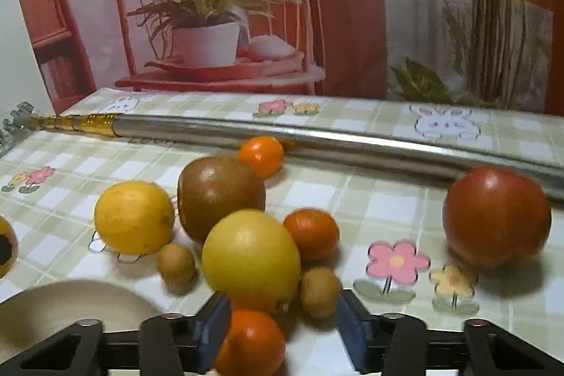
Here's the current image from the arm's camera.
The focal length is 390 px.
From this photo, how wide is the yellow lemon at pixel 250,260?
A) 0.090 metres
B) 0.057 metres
B)
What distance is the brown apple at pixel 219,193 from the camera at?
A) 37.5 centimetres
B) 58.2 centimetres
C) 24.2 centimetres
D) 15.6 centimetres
C)
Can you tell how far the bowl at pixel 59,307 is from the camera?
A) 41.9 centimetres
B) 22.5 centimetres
B)
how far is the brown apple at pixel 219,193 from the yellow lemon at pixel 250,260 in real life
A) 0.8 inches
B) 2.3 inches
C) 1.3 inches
B)
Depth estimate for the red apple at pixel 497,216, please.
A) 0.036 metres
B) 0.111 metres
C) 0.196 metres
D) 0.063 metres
C)
